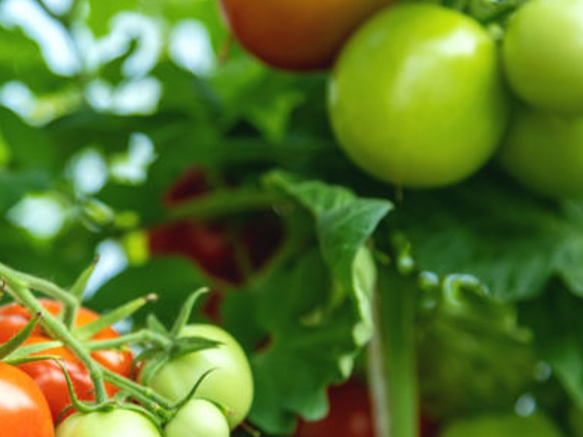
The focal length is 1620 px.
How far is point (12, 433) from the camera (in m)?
0.492
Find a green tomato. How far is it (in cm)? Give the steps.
Position in the image: (418, 97)
Edge pixels: (414, 186), (423, 5)
Size in the image = √((423 - 414)² + (186 - 5)²) = 181 px
Physical size ≈ 7.4 cm
Depth = focal length · physical size / size in the image = 1620 · 7.4 / 181 = 66.2 cm
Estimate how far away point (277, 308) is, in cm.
68.2
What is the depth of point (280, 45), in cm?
71.2
